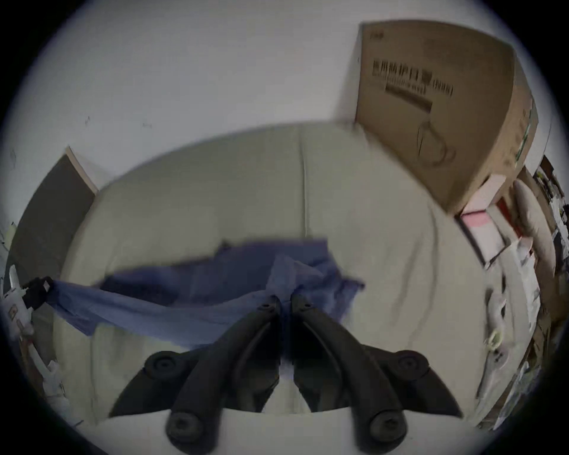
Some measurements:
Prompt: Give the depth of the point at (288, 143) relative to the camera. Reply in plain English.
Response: Somewhere near 45.6 centimetres.

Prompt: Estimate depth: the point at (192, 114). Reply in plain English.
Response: 50.1 centimetres from the camera.

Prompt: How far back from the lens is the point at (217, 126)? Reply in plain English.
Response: It's roughly 57.3 centimetres from the lens.

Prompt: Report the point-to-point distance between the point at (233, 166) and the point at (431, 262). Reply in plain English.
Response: That's roughly 48.7 centimetres.

